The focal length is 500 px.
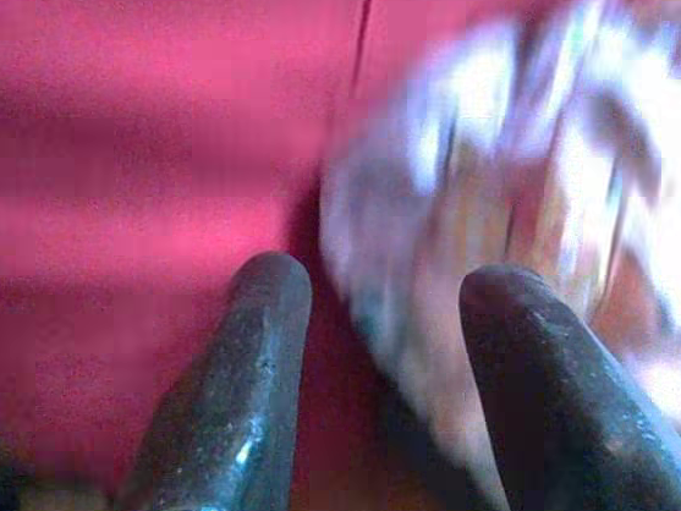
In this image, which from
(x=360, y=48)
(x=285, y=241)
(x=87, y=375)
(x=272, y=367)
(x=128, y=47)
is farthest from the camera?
(x=285, y=241)

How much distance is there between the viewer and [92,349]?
31.3 cm

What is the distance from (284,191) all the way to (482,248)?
0.472 ft

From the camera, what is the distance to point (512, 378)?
0.08 m

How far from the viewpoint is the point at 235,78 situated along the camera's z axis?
0.21 metres

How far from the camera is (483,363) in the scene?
94 mm

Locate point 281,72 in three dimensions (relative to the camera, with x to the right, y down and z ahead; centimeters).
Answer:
(-2.8, -8.7, 23.3)

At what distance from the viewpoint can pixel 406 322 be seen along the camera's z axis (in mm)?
368

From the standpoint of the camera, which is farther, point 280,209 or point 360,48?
point 280,209

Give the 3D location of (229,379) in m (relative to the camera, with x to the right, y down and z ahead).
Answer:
(-0.014, 0.016, 0.062)

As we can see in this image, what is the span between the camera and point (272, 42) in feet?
0.69

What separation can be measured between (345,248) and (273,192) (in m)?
0.08

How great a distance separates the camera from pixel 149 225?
0.832 feet

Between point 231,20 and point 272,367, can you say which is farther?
point 231,20

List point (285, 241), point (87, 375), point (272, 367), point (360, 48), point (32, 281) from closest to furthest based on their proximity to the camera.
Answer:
point (272, 367)
point (32, 281)
point (360, 48)
point (87, 375)
point (285, 241)

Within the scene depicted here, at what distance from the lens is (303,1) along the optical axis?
0.676 ft

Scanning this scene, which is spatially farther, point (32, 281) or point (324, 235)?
point (324, 235)

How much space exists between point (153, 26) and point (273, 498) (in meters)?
0.16

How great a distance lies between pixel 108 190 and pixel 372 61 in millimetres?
166

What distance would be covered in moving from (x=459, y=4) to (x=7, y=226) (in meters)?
0.28

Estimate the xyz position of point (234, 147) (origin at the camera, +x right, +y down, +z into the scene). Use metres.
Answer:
(-0.056, -0.056, 0.255)

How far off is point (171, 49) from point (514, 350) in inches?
6.38

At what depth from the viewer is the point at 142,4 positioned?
0.524 feet
